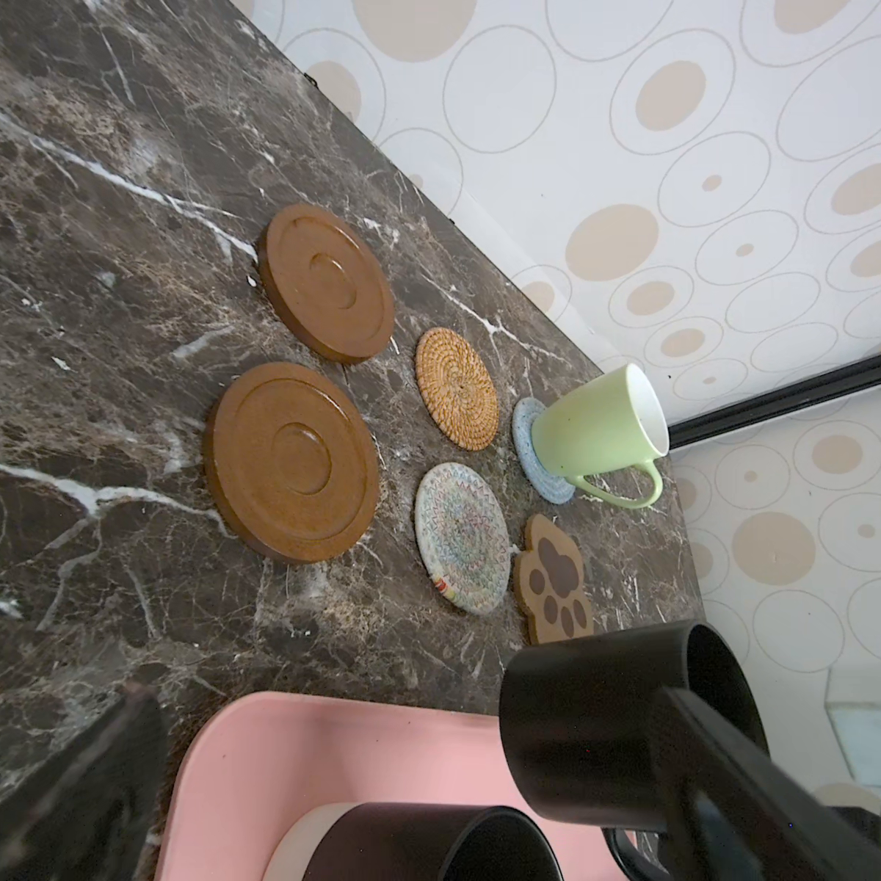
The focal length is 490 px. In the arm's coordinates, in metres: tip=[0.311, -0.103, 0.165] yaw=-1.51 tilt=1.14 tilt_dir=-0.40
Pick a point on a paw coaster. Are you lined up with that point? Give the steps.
Paw coaster: pixel (553, 584)
Spot straight below the gripper: (119, 725)
Gap right in the picture ≈ 0.327 m
Gap up in the picture ≈ 0.098 m
Picture right, in the arm's axes = (cos(yaw), sin(yaw)) = (cos(-1.51), sin(-1.51)) = (0.061, -0.998)
Picture up, in the arm's axes = (-sin(yaw), cos(yaw)) = (0.998, 0.061)
Move = gap right × picture right + gap up × picture up = 0.327 × (0.061, -0.998) + 0.098 × (0.998, 0.061) = (0.118, -0.320) m
Target = tip + move = (0.311, -0.103) + (0.118, -0.320) = (0.429, -0.423) m
Length of the move = √(0.118² + (-0.320)²) = 0.341 m
Lined up (within 0.02 m)? 0.341 ≥ 0.02, so no
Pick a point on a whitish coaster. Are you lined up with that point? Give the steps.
Whitish coaster: pixel (461, 538)
Spot straight below the gripper: (119, 725)
Gap right in the picture ≈ 0.203 m
Gap up in the picture ≈ 0.111 m
Picture right, in the arm's axes = (cos(yaw), sin(yaw)) = (cos(-1.51), sin(-1.51)) = (0.061, -0.998)
Picture up, in the arm's axes = (-sin(yaw), cos(yaw)) = (0.998, 0.061)
Move = gap right × picture right + gap up × picture up = 0.203 × (0.061, -0.998) + 0.111 × (0.998, 0.061) = (0.123, -0.196) m
Target = tip + move = (0.311, -0.103) + (0.123, -0.196) = (0.434, -0.299) m
Length of the move = √(0.123² + (-0.196)²) = 0.231 m
Lined up (within 0.02 m)? 0.231 ≥ 0.02, so no
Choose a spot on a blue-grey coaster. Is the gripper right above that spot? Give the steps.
Blue-grey coaster: pixel (521, 426)
Spot straight below the gripper: (119, 725)
Gap right in the picture ≈ 0.300 m
Gap up in the picture ≈ 0.235 m
Picture right, in the arm's axes = (cos(yaw), sin(yaw)) = (cos(-1.51), sin(-1.51)) = (0.061, -0.998)
Picture up, in the arm's axes = (-sin(yaw), cos(yaw)) = (0.998, 0.061)
Move = gap right × picture right + gap up × picture up = 0.300 × (0.061, -0.998) + 0.235 × (0.998, 0.061) = (0.253, -0.285) m
Target = tip + move = (0.311, -0.103) + (0.253, -0.285) = (0.564, -0.388) m
Length of the move = √(0.253² + (-0.285)²) = 0.381 m
Lined up (within 0.02 m)? 0.381 ≥ 0.02, so no
